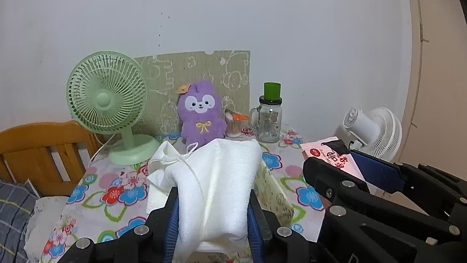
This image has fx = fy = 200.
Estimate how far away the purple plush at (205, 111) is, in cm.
62.4
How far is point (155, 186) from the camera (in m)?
0.132
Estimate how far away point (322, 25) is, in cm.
58.8
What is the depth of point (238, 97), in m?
0.693
